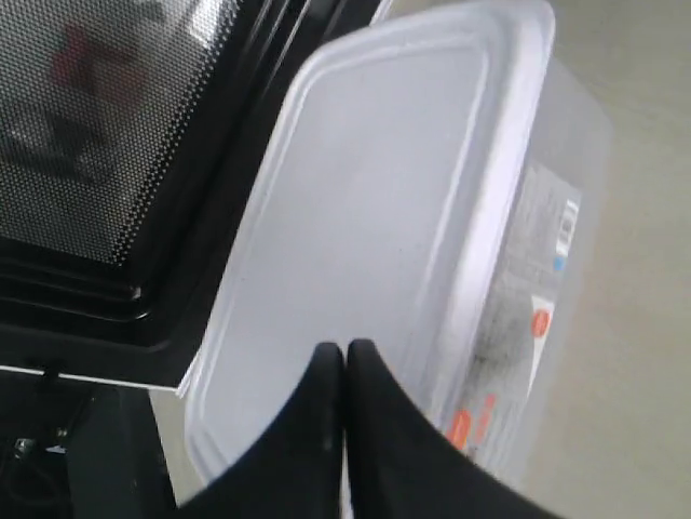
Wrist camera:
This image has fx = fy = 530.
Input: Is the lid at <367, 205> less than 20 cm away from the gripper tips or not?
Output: yes
